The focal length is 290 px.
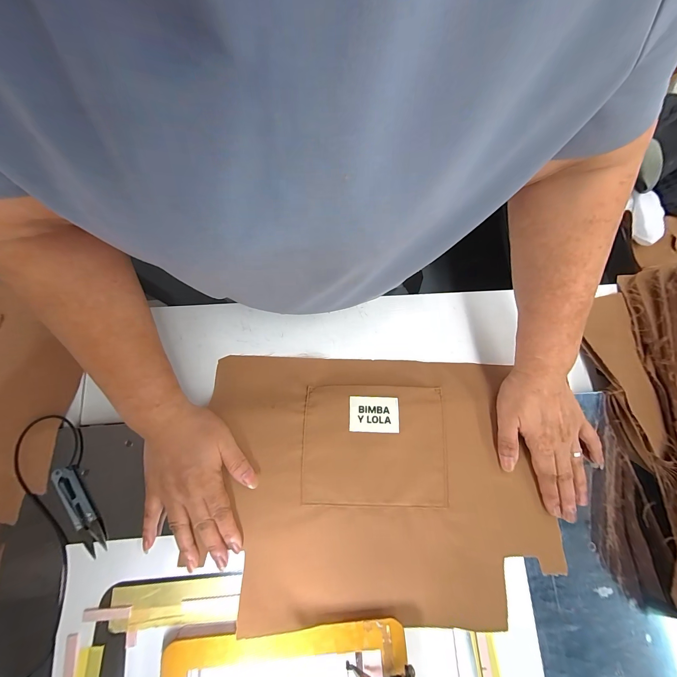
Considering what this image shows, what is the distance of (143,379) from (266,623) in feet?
0.874

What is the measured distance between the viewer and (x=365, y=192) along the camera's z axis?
0.148 metres

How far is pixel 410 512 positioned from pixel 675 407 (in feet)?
1.091

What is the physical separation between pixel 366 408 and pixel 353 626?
8.34 inches

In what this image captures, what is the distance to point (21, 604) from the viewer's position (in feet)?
1.789

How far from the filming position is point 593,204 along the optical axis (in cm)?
24.8

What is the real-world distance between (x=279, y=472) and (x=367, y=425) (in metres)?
0.116

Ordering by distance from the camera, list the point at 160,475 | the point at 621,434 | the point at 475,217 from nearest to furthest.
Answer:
the point at 475,217
the point at 160,475
the point at 621,434

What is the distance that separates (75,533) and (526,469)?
512 millimetres

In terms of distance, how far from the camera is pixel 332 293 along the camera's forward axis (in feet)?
0.832

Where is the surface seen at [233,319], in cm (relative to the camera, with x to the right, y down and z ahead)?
(-14.3, -2.7, 40.2)

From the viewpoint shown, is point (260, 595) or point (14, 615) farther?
point (14, 615)

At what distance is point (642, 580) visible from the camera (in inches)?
13.61

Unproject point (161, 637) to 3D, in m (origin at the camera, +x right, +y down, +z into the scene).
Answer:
(-0.184, 0.311, 0.306)

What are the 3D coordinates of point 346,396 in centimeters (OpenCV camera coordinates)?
(0.9, 7.2, 36.6)

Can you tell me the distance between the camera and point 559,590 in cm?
32.3

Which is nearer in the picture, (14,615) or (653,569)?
(653,569)

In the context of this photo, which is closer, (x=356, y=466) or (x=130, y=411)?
(x=130, y=411)

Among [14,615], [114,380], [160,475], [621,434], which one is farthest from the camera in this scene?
[14,615]

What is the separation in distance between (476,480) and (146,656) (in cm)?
39.4

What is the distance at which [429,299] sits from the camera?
1.367 ft

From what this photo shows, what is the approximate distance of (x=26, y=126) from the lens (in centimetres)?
13.1

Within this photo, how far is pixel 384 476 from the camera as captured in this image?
0.341 m
